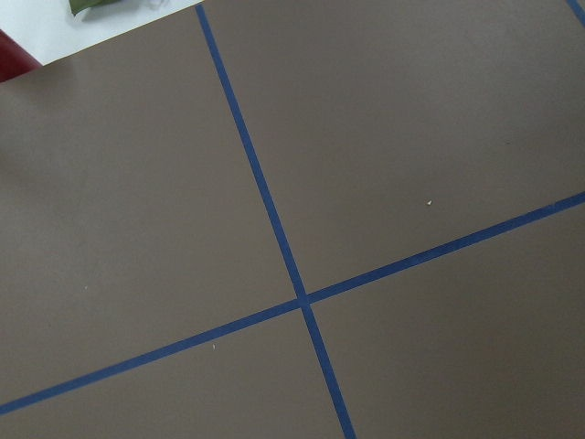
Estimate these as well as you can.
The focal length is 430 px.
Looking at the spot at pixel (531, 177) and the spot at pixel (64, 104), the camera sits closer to the spot at pixel (531, 177).
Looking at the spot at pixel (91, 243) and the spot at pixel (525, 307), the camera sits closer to the spot at pixel (525, 307).
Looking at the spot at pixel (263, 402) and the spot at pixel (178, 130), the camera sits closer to the spot at pixel (263, 402).
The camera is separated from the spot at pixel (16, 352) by 45.2 cm.
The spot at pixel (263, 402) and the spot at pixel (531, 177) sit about 34.8 cm from each other.
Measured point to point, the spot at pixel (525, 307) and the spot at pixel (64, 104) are 56.5 cm apart.
